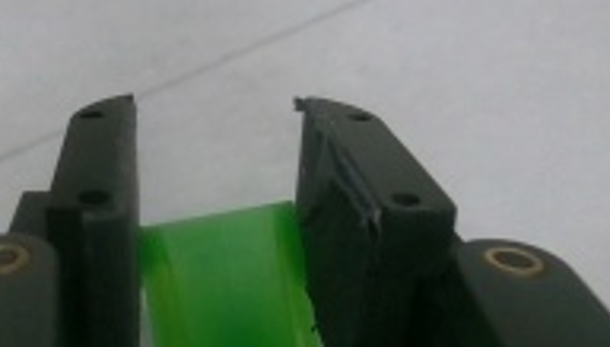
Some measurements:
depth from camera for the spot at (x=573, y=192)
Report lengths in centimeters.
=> 14.6
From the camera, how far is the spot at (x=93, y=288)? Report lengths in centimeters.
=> 8.0
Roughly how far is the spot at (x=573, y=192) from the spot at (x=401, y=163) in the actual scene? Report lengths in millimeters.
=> 64
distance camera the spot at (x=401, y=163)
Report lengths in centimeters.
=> 9.5
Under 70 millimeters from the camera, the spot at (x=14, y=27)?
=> Nope
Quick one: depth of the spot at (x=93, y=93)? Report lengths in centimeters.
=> 13.9
